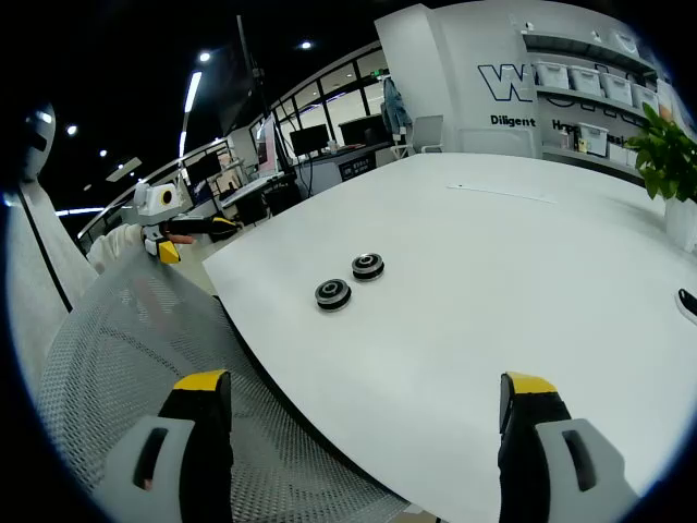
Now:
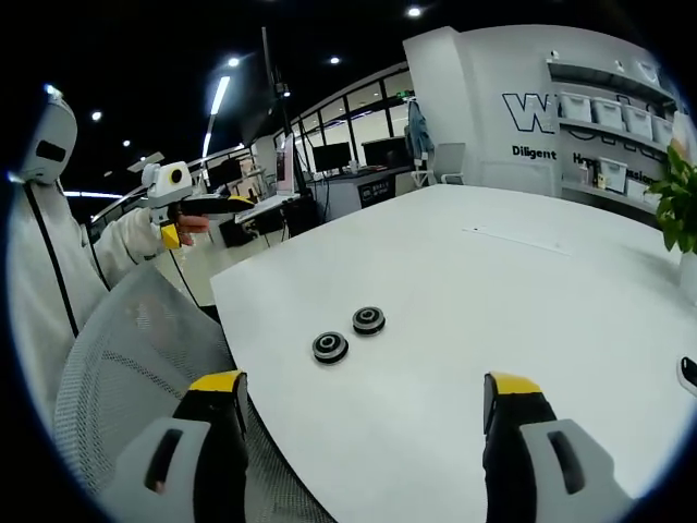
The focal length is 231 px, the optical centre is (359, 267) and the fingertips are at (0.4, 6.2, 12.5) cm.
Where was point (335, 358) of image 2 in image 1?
[338, 303]
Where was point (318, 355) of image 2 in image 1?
[321, 302]
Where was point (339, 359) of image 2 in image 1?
[342, 304]
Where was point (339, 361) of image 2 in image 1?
[342, 306]
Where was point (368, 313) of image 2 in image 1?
[367, 258]
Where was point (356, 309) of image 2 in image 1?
[355, 257]
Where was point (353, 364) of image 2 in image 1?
[357, 308]
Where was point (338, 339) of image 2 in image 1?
[340, 285]
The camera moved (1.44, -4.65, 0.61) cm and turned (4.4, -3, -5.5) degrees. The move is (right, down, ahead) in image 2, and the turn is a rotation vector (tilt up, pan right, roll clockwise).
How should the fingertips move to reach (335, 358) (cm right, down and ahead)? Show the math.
Same point in image 1: (338, 303)
Lens distortion: too large to triangulate
Depth ~ 25.4 cm
Right of the camera ~ -2.8 cm
Down from the camera ~ 10.7 cm
From the fingertips = (right, down, depth) - fingertips = (-2.8, 10.7, 25.4) - (0.4, 6.2, 12.5) = (-3.2, 4.5, 12.9) cm
Between the fingers? no
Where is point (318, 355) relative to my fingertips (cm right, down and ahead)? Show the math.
Same point in image 1: (321, 302)
Lens distortion: too large to triangulate
Depth ~ 25.3 cm
Right of the camera ~ -4.7 cm
Down from the camera ~ 10.3 cm
From the fingertips = (right, down, depth) - fingertips = (-4.7, 10.3, 25.3) - (0.4, 6.2, 12.5) = (-5.1, 4.1, 12.8) cm
Between the fingers? no
